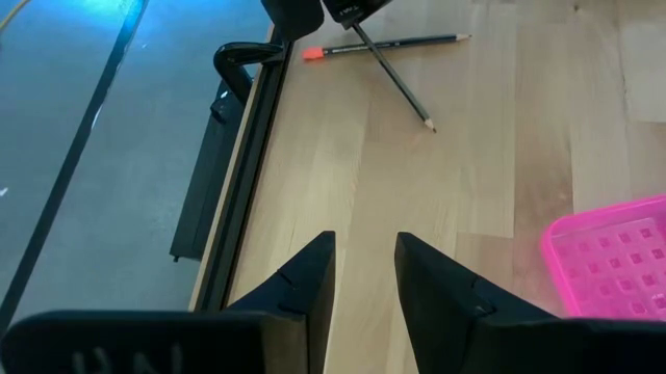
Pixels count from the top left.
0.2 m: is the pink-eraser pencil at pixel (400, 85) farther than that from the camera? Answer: yes
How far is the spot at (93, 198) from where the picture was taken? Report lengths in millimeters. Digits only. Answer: 1386
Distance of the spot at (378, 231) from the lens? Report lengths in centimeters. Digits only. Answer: 30.5
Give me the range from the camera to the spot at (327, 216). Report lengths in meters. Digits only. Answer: 0.317
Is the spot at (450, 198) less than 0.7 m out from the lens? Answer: yes
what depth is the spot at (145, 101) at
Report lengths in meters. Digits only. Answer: 1.515
